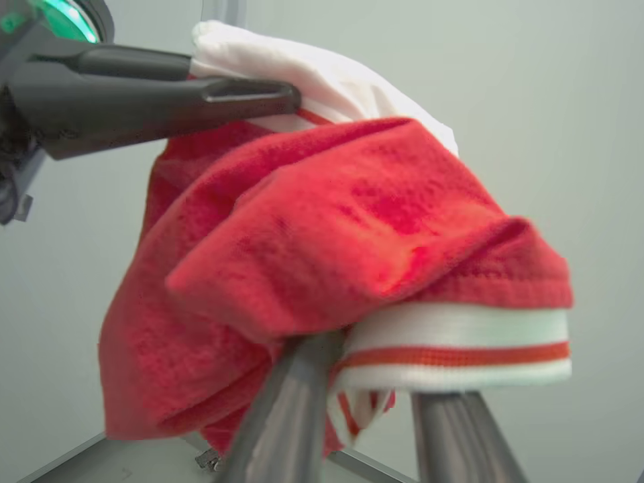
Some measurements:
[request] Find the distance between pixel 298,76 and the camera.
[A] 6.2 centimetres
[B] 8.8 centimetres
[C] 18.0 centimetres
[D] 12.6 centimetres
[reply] D
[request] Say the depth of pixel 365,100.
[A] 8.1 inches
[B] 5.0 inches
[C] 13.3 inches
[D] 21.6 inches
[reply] B
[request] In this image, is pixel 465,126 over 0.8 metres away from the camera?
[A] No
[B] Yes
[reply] A
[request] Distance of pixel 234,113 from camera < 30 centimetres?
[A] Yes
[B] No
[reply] A
